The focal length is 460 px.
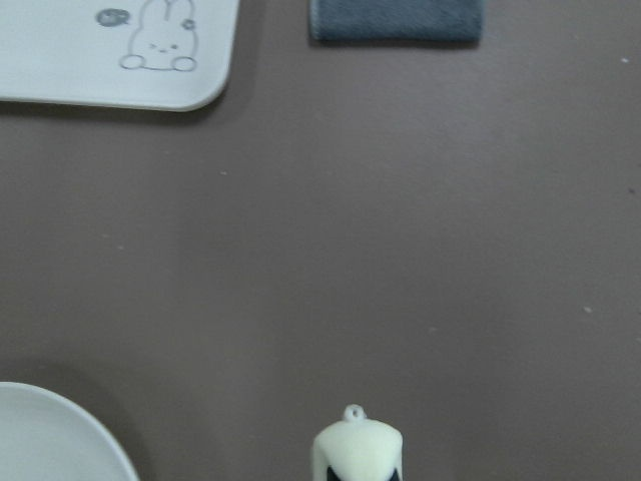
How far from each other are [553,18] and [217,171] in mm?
259

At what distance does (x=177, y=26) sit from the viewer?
354 millimetres

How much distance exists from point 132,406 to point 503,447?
0.231 meters

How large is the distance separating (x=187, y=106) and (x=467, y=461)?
296mm

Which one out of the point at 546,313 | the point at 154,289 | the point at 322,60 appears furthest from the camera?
the point at 322,60

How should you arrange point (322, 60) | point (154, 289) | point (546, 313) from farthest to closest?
1. point (322, 60)
2. point (154, 289)
3. point (546, 313)

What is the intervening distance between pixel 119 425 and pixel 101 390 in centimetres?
2.6

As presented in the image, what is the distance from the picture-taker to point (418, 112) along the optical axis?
32.0cm

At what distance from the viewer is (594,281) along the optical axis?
28.6cm

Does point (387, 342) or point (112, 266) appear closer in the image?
point (387, 342)

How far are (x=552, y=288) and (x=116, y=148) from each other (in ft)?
1.028

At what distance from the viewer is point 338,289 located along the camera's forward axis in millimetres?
302

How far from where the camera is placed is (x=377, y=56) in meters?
0.332

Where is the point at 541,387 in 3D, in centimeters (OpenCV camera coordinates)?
(13.1, 8.9, 27.7)

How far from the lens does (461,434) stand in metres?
0.276

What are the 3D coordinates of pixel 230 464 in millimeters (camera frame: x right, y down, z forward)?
(-56, 139, 286)

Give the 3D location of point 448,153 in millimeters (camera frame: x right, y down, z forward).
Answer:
(85, -57, 312)

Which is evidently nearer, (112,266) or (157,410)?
(157,410)

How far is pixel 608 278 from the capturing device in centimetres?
28.5

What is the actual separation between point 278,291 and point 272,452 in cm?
9.9

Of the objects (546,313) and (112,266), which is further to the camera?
(112,266)

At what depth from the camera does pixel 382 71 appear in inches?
12.98

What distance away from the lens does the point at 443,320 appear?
0.291 metres
